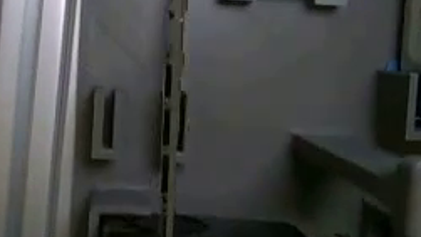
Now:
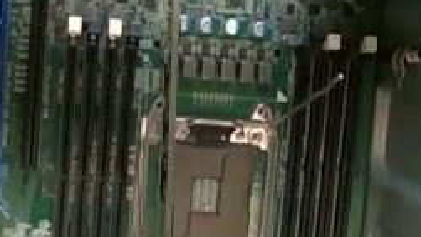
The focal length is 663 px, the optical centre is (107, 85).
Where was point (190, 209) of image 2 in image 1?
out of view
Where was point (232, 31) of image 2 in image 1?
out of view
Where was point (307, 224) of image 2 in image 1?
out of view
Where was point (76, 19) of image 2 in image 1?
out of view
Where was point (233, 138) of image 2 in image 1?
out of view
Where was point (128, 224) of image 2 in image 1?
out of view
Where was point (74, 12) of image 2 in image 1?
out of view
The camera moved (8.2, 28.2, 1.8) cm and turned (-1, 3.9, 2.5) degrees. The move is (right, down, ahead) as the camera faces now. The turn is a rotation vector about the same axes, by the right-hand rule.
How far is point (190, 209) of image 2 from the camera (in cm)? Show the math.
Same point in image 1: out of view, so can't triangulate
Depth ~ 36.1 cm
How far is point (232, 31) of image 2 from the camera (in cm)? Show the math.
Same point in image 1: out of view, so can't triangulate
Depth ~ 34.9 cm
